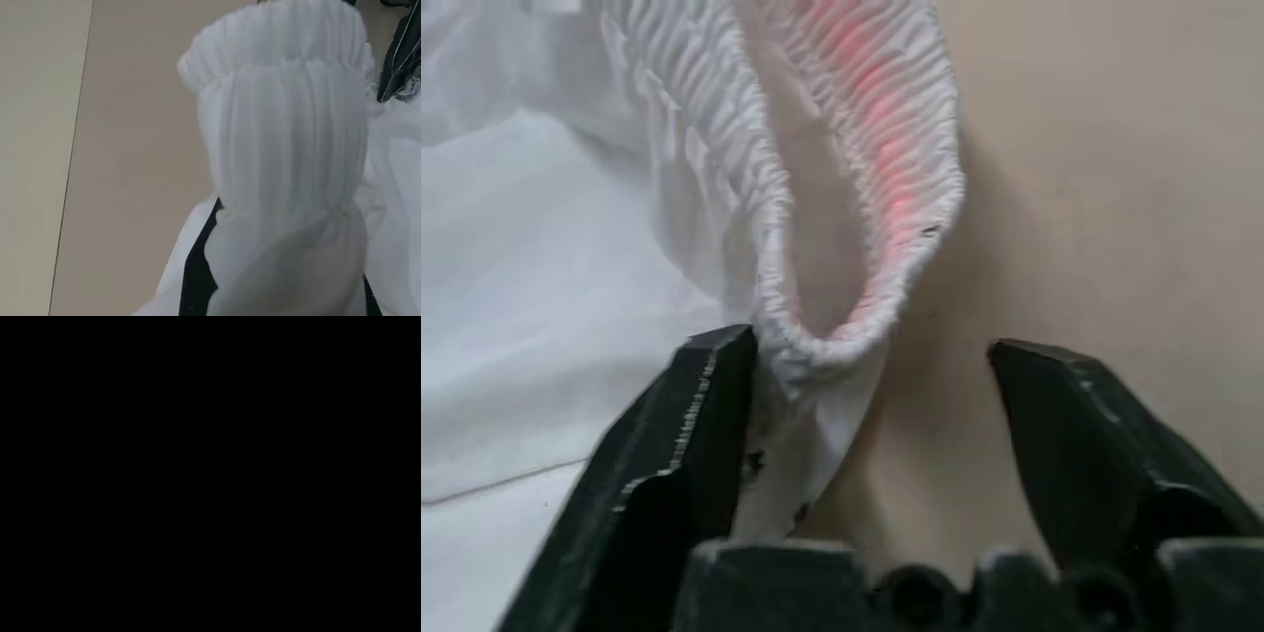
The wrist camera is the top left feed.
Operator: What is the distance between the camera and the gathered waistband at [282, 133]?
[a] 118 millimetres [b] 75 millimetres [c] 48 millimetres
Robot: b
Operator: What is the distance between the camera and pixel [207, 123]?
[a] 165 millimetres [b] 84 millimetres [c] 326 millimetres [d] 43 millimetres
Robot: b
Operator: What is the distance between the camera and pixel [130, 222]?
[a] 96 millimetres [b] 273 millimetres [c] 162 millimetres [d] 461 millimetres
Robot: b
Operator: What is the distance between the camera and pixel [348, 72]?
[a] 175 millimetres [b] 81 millimetres
Robot: b
Operator: What is the distance between the camera and pixel [25, 152]?
[a] 368 millimetres [b] 818 millimetres [c] 548 millimetres [d] 246 millimetres
Robot: a
